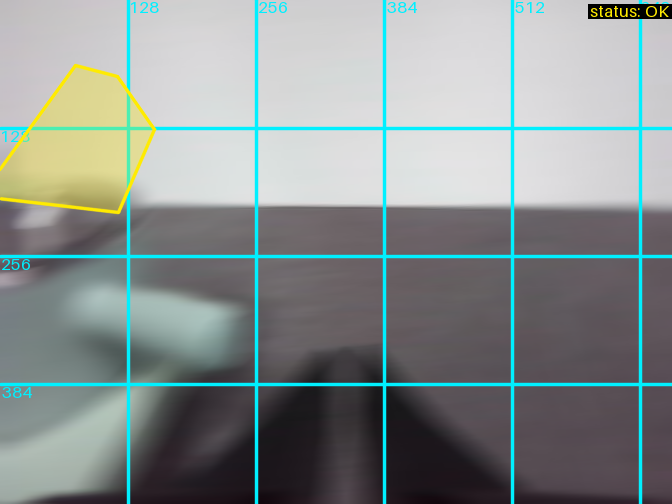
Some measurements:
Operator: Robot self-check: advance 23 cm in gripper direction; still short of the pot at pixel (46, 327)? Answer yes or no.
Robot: No
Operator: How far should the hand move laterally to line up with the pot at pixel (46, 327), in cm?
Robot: 14.8 left
